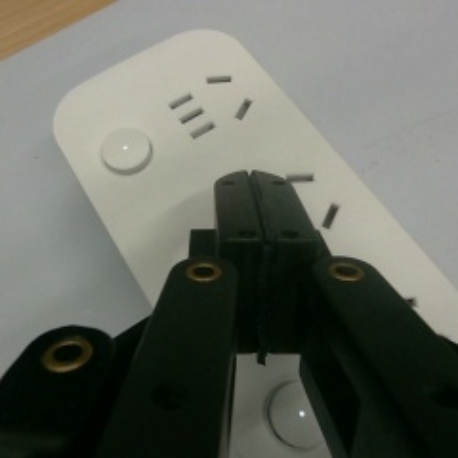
Measured across, the round button located at column 124, row 147 comes to 1.5 cm.
The camera is separated from the round button located at column 124, row 147 by 12.5 cm.
